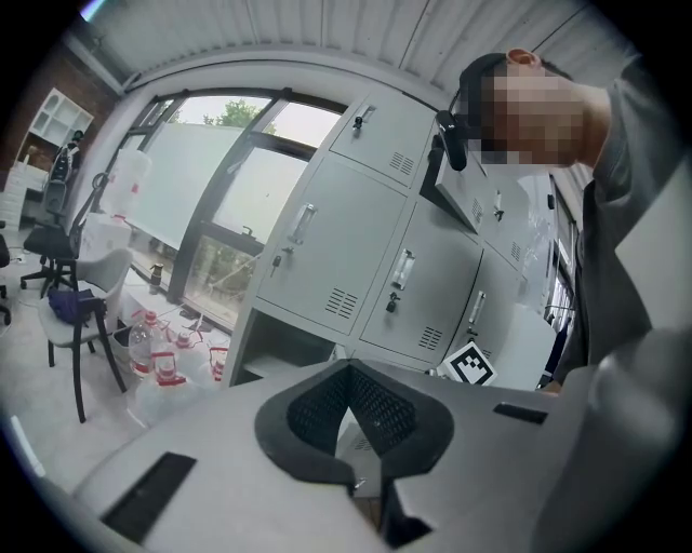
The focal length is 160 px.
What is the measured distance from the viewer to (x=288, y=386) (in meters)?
0.071

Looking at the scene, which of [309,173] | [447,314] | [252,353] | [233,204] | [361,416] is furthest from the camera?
[233,204]

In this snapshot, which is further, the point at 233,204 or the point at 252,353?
the point at 233,204

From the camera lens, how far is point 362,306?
0.418 meters

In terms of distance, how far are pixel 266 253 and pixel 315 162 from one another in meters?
0.285

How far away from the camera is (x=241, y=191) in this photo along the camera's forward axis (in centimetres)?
103.5

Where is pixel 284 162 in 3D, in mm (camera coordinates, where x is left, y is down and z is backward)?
(457, -882, -1063)

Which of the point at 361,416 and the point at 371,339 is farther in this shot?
the point at 371,339

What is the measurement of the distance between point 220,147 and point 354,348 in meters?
1.899

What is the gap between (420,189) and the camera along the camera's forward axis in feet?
1.417

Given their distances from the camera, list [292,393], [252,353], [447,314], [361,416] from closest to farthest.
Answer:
[292,393]
[361,416]
[447,314]
[252,353]

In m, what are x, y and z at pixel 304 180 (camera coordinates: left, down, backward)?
(0.108, -0.260, -0.397)

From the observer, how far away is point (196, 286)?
3.405 feet

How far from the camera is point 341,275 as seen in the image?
411 millimetres

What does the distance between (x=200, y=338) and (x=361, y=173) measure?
4.162 ft

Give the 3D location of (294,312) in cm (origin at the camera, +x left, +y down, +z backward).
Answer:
(12.6, 9.0, -39.9)

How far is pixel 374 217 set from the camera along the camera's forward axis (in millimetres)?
418

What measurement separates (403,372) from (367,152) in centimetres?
53.8

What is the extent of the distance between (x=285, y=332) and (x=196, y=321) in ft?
3.311

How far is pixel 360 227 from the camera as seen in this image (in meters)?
0.415

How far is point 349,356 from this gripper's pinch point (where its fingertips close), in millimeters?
347

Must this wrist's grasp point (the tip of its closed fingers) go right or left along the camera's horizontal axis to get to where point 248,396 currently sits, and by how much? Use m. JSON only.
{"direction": "left", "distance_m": 0.052}

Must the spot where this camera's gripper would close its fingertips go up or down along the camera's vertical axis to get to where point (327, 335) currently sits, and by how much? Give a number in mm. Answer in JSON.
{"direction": "down", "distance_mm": 98}

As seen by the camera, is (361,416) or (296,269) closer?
(361,416)

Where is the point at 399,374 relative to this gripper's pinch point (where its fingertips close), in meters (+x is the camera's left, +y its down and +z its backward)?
(-0.024, 0.003, 0.026)

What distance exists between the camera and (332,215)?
407 mm

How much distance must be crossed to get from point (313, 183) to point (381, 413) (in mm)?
474
